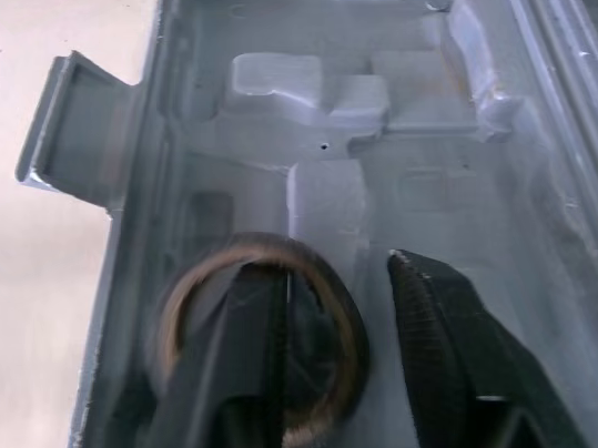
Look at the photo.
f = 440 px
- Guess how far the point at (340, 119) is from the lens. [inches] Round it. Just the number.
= 5
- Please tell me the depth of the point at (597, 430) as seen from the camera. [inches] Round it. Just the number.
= 4
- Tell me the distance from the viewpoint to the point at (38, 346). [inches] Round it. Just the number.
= 4
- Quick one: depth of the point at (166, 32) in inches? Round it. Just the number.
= 6
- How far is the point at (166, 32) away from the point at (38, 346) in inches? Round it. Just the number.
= 4
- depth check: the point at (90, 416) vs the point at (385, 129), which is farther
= point at (385, 129)
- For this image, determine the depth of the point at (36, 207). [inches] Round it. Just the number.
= 5
